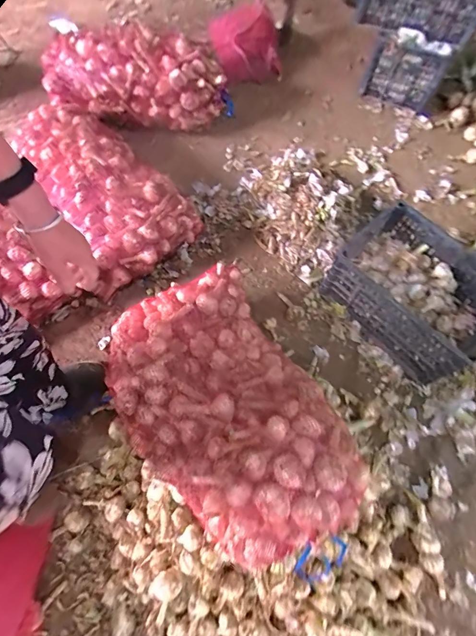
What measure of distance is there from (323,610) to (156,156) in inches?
56.19

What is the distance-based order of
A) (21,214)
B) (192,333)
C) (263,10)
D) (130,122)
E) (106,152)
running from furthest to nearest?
(130,122), (263,10), (106,152), (192,333), (21,214)

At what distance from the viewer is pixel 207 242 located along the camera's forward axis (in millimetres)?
1109

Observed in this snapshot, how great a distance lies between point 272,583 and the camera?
692 millimetres

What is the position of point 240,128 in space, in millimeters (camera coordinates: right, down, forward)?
(10, -700, 1223)

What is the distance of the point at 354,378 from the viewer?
1.008 meters

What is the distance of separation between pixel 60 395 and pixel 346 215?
103.6 centimetres

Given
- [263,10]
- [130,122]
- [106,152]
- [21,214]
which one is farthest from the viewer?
[130,122]

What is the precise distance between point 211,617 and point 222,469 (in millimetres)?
416

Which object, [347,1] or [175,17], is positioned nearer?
[347,1]

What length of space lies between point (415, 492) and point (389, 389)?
266 mm

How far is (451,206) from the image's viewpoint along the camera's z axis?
1.230 meters

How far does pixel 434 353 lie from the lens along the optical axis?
0.865 metres

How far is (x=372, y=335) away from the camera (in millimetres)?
1029

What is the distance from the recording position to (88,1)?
124.7 centimetres

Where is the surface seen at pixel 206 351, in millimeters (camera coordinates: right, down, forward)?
(-76, 79, 792)

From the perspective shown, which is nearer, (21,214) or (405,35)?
(21,214)

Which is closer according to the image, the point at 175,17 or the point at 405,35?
the point at 405,35

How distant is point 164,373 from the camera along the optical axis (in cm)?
72.1

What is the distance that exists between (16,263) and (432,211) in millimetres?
1335

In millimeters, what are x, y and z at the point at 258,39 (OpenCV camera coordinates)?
(71, -943, 1123)

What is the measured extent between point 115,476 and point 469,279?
117.1cm

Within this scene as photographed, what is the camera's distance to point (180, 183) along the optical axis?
120.4cm
